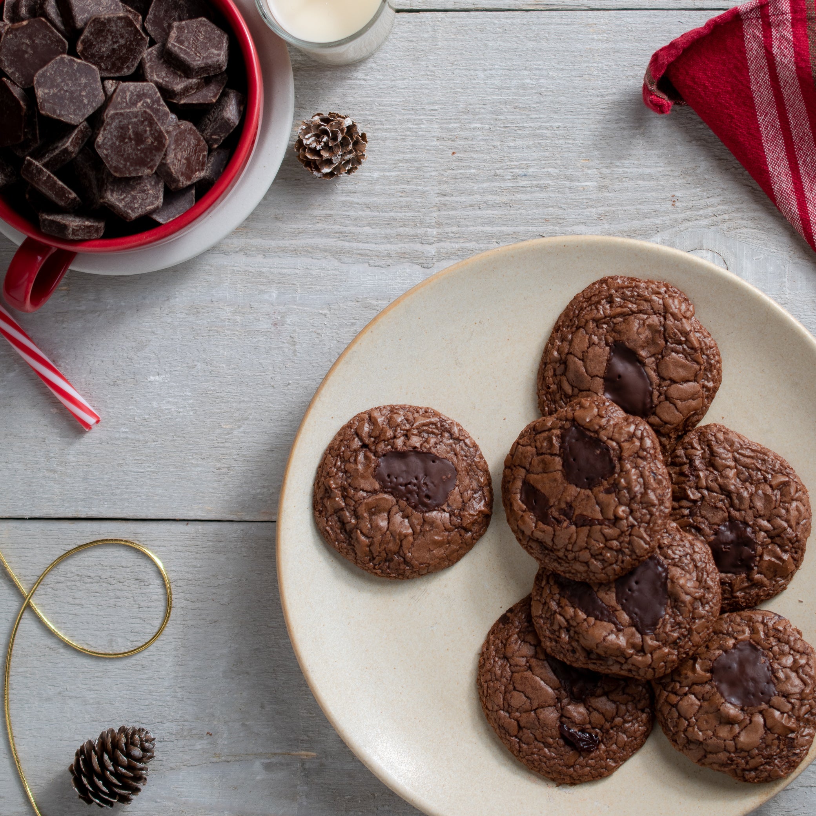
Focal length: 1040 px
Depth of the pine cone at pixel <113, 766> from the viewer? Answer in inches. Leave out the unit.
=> 16.6
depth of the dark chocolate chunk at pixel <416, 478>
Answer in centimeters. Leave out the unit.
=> 40.3
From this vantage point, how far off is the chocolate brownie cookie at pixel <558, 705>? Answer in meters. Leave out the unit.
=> 0.395
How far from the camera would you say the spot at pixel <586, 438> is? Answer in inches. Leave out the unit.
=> 14.8
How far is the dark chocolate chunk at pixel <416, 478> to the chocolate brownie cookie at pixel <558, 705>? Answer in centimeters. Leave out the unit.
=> 10.1
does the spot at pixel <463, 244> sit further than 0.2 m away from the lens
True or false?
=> true
